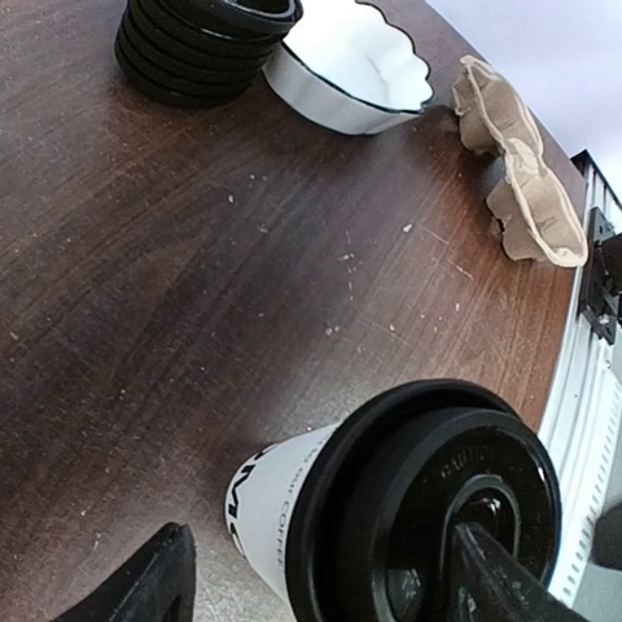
Prompt: If a depth cutoff kept only the closer of the white coffee cup at (x=263, y=508) and the black lid at (x=376, y=518), would the white coffee cup at (x=263, y=508) be kept?
Response: no

Prompt: If a background remover erased everything farther away than the nearer of the white coffee cup at (x=263, y=508) and the black lid at (x=376, y=518), would the white coffee cup at (x=263, y=508) be erased?
Response: yes

